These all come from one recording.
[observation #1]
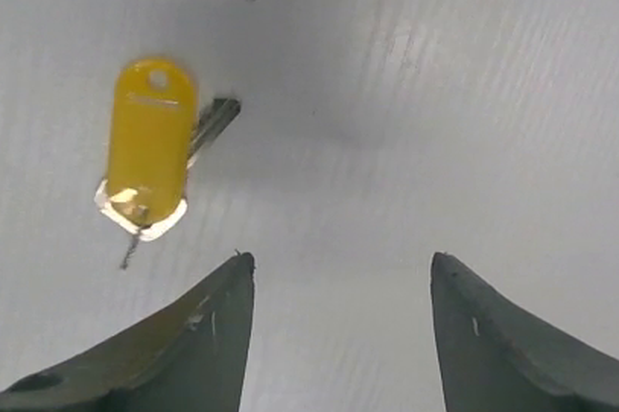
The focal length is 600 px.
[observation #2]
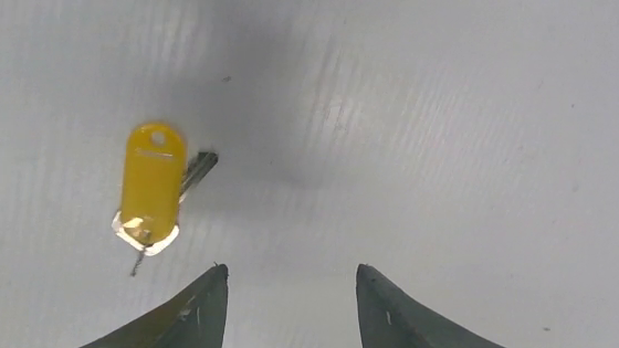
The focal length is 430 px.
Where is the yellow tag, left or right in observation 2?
Left.
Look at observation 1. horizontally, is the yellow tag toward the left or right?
Left.
